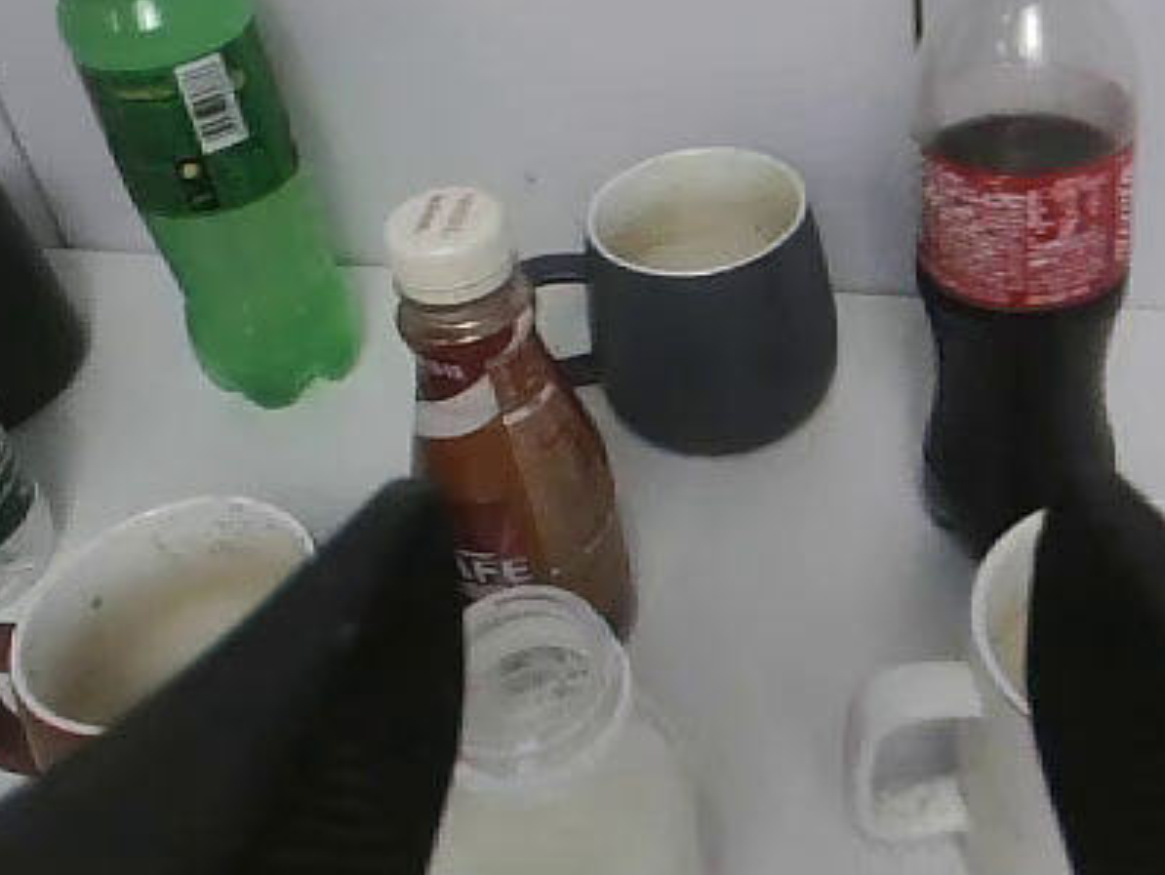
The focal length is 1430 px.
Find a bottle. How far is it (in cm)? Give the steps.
Position in the image: (156, 19)
Edge pixels: (99, 115), (260, 47)
Size in the image = √((260 - 99)² + (115 - 47)²) = 175 px
Actual size ≈ 5.6 cm
Depth = focal length · actual size / size in the image = 1430 · 5.6 / 175 = 45.8 cm
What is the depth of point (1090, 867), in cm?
10.6
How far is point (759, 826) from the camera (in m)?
0.387
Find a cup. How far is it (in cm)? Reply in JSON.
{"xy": [136, 604], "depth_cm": 40.0}
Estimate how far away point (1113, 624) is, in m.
0.098
